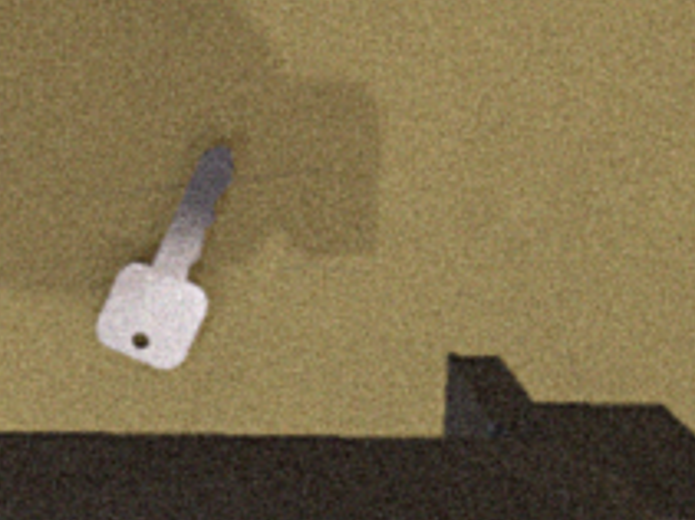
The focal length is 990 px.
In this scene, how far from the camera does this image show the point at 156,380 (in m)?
0.214

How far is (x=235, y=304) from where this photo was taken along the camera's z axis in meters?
0.212

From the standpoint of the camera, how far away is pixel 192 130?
7.89 inches

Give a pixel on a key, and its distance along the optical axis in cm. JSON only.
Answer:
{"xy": [166, 281], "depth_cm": 20.5}

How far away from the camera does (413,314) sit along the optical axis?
217mm

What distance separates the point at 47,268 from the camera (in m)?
0.204
